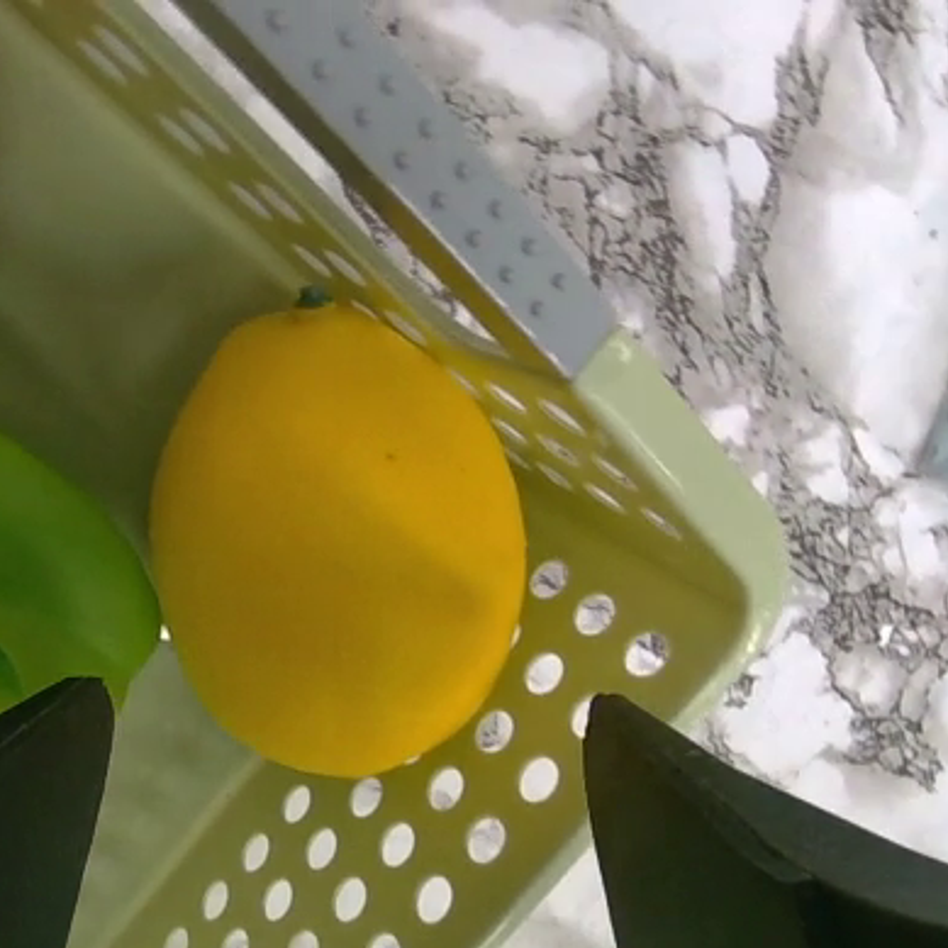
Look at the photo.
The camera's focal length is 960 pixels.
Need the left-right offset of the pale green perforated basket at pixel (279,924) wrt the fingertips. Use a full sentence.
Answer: The side-to-side move that centers the gripper on the pale green perforated basket at pixel (279,924) is 1.5 centimeters left.
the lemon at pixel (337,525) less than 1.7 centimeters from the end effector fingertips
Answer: no
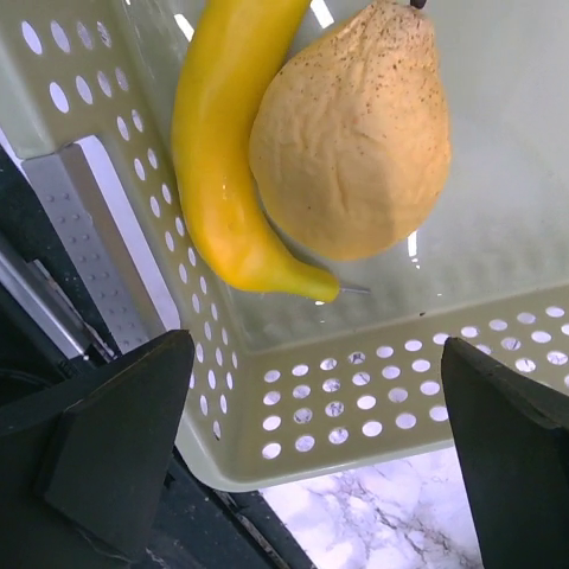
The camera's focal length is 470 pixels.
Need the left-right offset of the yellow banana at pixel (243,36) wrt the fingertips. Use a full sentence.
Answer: The side-to-side move that centers the gripper on the yellow banana at pixel (243,36) is 2.6 centimeters left.
